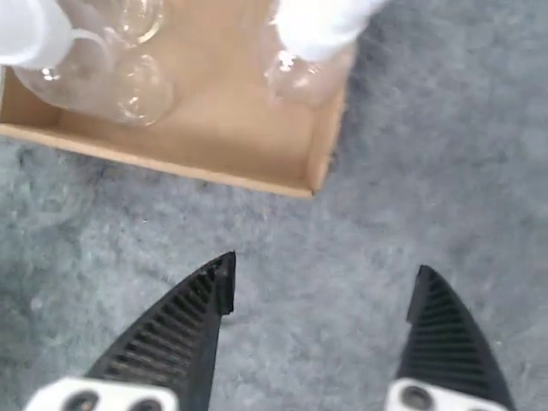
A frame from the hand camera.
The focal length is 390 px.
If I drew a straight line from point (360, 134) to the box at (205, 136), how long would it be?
3.8 inches
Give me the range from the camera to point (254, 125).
9.3 inches
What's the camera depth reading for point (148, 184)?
9.3 inches
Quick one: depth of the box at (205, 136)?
9.2 inches
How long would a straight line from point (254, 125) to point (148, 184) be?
2.9 inches
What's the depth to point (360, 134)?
9.4 inches
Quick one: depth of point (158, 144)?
9.2 inches
